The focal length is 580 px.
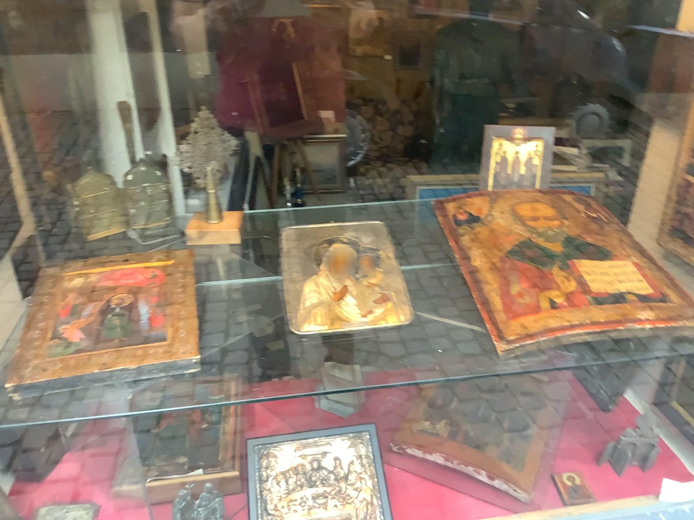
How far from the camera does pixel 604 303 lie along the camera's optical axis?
0.97 metres

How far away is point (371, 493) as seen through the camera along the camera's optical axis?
3.63ft

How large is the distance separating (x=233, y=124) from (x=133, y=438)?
0.66m

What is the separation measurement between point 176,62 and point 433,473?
94cm

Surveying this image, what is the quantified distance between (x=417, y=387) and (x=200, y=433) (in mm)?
358

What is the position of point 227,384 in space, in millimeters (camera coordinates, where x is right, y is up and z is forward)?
(-171, -188, 874)

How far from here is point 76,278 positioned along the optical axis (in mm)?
1023

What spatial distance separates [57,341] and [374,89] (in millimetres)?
639

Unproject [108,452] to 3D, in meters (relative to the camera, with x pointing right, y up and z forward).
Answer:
(-0.52, -0.43, 1.29)

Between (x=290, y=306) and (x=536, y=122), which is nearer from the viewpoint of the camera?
(x=536, y=122)

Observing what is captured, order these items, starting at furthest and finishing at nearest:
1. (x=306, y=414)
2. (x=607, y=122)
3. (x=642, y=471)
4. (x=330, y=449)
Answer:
(x=642, y=471)
(x=330, y=449)
(x=306, y=414)
(x=607, y=122)

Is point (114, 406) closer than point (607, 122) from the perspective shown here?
No

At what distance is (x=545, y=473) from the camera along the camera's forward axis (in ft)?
3.98

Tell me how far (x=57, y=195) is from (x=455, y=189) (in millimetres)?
492

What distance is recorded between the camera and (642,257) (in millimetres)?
856

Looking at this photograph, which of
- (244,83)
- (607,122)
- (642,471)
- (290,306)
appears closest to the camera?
(244,83)

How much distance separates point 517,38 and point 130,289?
74 centimetres

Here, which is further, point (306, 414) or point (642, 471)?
point (642, 471)

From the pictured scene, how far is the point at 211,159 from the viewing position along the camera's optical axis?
674 millimetres

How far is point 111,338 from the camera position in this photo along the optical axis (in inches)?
36.5

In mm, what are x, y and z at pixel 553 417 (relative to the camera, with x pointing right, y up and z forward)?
(372, -275, 1016)

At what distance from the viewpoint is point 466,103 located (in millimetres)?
688

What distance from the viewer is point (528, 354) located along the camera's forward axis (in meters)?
0.94
